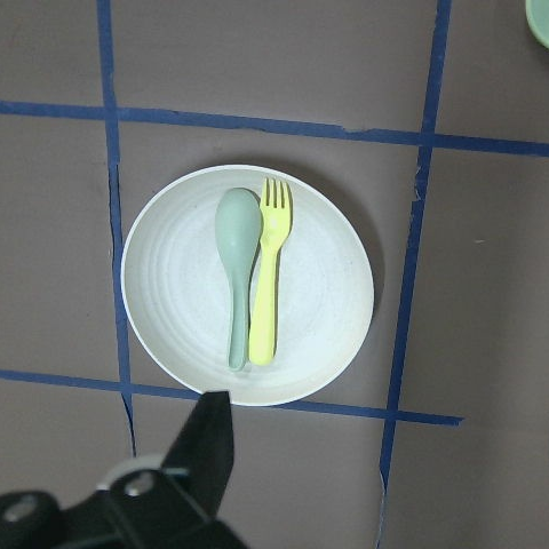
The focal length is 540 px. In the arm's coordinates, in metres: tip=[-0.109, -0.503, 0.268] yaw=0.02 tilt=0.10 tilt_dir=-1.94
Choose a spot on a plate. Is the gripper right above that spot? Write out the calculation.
Plate: at (182, 308)
Spot straight below the gripper: (387, 219)
Error right in the picture ≈ -0.171 m
Error up in the picture ≈ -0.073 m
Picture right, in the arm's axes = (cos(yaw), sin(yaw)) = (cos(0.02), sin(0.02)) = (1.000, 0.020)
Picture up, in the arm's axes = (-sin(yaw), cos(yaw)) = (-0.020, 1.000)
Move = error right × picture right + error up × picture up = -0.171 × (1.000, 0.020) + (-0.073) × (-0.020, 1.000) = (-0.170, -0.076) m
New position = tip + move = (-0.109, -0.503) + (-0.170, -0.076) = (-0.279, -0.579) m
Distance to move = √((-0.170)² + (-0.076)²) = 0.186 m
Lined up (within 0.02 m)? 0.186 ≥ 0.02, so no
